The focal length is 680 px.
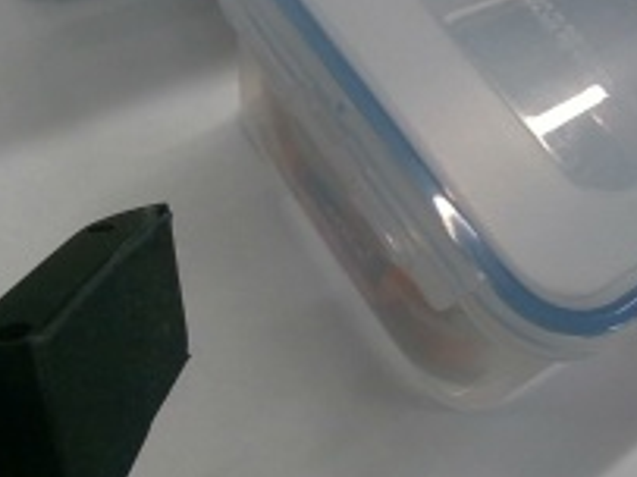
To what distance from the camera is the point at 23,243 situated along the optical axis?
0.176m

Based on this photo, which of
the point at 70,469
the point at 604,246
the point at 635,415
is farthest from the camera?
the point at 635,415

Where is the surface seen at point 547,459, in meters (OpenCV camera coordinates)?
(0.057, 0.055, 0.163)

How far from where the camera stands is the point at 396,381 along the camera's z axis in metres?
0.169

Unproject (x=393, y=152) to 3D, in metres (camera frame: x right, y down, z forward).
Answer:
(0.013, -0.015, 0.120)

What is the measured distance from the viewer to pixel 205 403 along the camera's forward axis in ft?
0.528

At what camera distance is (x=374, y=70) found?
0.127m

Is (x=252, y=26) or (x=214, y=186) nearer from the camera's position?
(x=252, y=26)

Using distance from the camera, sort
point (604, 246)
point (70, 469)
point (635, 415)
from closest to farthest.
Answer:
point (70, 469), point (604, 246), point (635, 415)

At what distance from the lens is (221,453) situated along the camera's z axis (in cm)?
15.5

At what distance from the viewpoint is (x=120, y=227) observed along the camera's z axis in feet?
0.314

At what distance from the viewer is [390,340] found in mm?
174

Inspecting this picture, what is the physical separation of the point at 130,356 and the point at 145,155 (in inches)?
4.42

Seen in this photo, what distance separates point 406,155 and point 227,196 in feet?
0.265

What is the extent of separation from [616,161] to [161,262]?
0.083 metres

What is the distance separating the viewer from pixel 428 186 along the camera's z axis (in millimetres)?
117

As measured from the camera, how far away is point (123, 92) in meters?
0.202

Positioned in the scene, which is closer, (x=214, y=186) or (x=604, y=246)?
(x=604, y=246)

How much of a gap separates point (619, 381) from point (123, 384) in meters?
0.139

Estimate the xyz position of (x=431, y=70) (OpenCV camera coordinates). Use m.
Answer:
(0.022, -0.032, 0.128)

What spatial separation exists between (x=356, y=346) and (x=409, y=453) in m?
0.030

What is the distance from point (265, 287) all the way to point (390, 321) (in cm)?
3.3

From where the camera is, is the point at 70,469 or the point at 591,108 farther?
the point at 591,108
